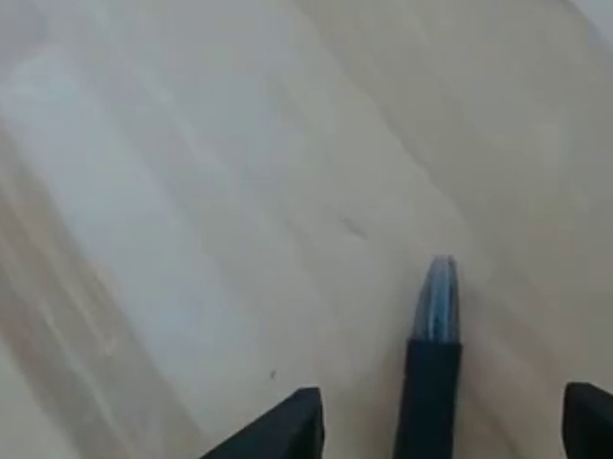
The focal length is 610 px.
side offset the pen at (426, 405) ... 0.2 centimetres to the left
